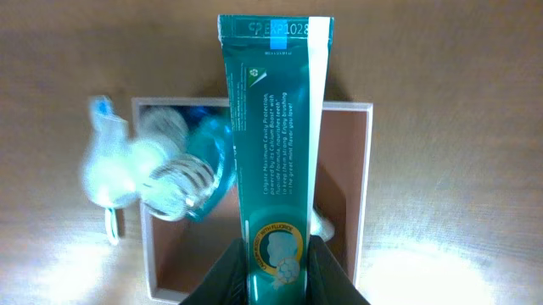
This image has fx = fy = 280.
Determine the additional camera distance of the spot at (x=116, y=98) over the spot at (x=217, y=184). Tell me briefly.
Estimated 15.2 cm.

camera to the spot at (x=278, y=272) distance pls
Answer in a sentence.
The depth is 7.9 cm.

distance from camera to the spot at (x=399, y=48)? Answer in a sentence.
The depth is 27.3 cm.

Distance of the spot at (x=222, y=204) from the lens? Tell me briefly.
Around 33.2 cm.

